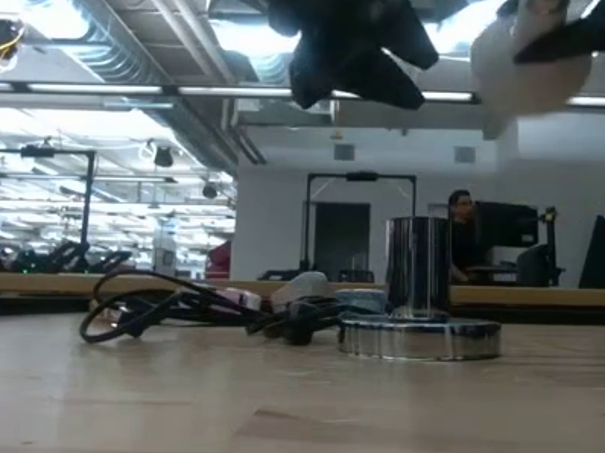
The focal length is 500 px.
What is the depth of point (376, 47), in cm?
32.0
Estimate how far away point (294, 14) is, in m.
0.309
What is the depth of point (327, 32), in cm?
32.3
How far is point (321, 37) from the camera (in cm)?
32.2
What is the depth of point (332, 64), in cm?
31.5
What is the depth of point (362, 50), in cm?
31.9
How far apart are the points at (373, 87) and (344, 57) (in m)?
0.030
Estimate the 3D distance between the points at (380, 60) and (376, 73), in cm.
1.1
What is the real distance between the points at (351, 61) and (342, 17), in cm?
5.4
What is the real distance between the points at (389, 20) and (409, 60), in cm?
2.2
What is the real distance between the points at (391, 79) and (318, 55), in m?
0.052
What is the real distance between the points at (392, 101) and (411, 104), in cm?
1.2
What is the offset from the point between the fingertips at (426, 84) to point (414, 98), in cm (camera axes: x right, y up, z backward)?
-0.5, -0.3, -1.7
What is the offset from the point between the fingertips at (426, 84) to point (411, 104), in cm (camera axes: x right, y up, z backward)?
-0.7, -0.7, -1.6
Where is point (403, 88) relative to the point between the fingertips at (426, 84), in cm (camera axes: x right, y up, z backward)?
-1.2, 0.3, -1.8
